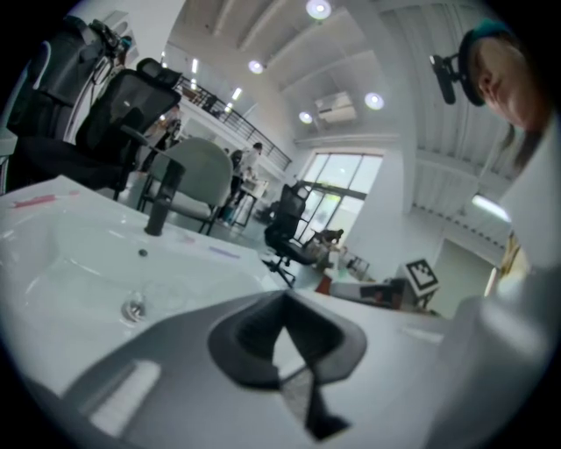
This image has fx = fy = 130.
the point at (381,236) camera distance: 306.1 centimeters
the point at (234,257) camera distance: 38.9 centimeters
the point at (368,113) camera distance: 324.9 centimeters
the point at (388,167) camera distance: 331.1 centimeters
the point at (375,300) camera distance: 16.7 centimeters
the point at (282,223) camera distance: 138.3 centimeters
